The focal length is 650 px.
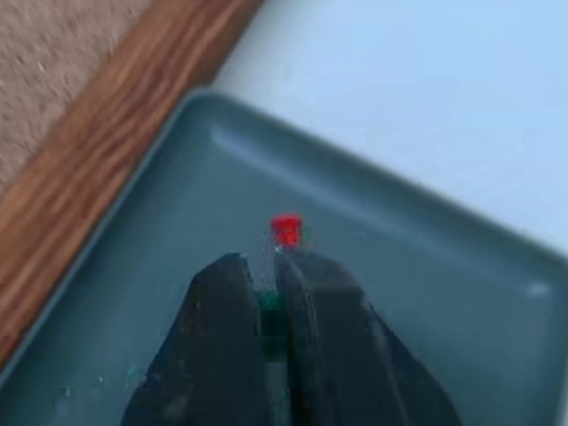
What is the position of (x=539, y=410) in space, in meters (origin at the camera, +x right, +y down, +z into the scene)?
(0.049, 0.038, 0.130)

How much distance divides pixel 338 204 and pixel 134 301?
0.162 feet

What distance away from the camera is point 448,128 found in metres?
0.17

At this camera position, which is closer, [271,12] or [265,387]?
[265,387]

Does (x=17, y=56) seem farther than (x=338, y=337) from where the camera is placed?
Yes

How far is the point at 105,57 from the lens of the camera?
0.14 meters

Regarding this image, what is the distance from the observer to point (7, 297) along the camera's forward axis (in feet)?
0.35

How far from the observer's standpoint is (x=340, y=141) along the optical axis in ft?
0.51

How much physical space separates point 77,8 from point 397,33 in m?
0.09

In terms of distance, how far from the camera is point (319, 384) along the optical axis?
0.07 meters

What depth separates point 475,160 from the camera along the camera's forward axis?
16.5cm

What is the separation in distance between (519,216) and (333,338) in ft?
0.33

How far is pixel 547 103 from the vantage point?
0.18 m

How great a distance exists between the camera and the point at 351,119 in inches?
6.33

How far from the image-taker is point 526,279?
14.5 cm

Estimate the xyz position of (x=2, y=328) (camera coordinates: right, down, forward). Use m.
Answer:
(-0.047, 0.020, 0.103)

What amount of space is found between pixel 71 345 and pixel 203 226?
0.117 feet

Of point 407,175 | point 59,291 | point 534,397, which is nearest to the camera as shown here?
point 59,291

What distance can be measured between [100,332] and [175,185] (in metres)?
0.04

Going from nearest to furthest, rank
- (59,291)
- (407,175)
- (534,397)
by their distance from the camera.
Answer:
1. (59,291)
2. (534,397)
3. (407,175)

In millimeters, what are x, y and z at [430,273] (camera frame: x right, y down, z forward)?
(30, 13, 140)

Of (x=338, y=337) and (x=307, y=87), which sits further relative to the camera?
(x=307, y=87)

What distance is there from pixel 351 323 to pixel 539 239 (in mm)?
97
